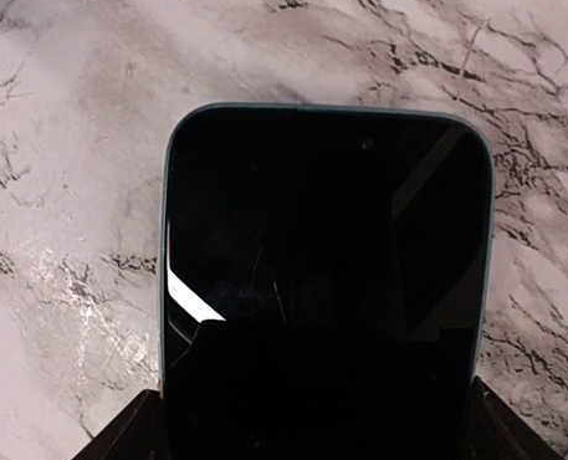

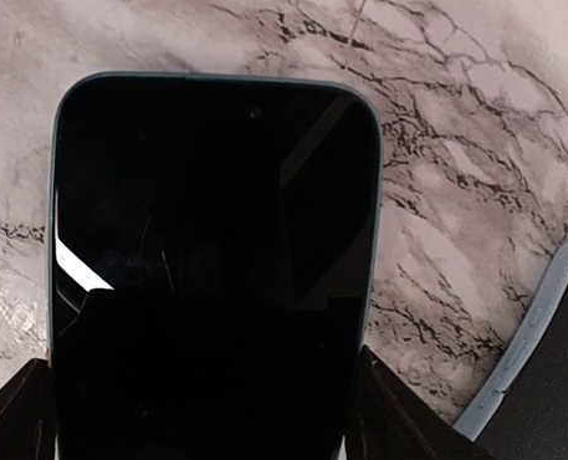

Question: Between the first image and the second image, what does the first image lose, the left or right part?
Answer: right

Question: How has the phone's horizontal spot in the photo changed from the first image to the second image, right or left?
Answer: left

